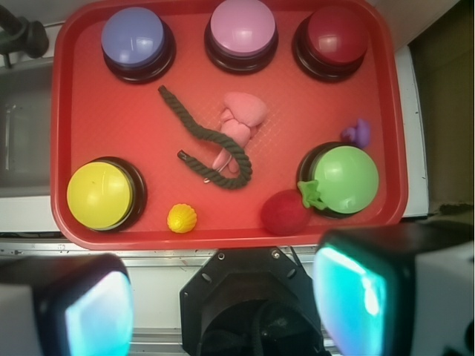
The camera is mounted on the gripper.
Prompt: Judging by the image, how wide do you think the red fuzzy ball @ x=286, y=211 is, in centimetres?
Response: 4.9 centimetres.

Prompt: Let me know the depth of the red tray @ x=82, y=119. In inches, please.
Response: 11.4 inches.

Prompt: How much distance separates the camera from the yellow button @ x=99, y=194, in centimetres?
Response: 25.2 centimetres.

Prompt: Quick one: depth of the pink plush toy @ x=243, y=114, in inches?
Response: 10.2 inches.

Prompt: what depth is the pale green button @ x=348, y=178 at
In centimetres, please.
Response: 25.6 centimetres.

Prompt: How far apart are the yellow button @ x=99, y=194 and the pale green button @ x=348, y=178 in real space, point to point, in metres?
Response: 0.263 metres.

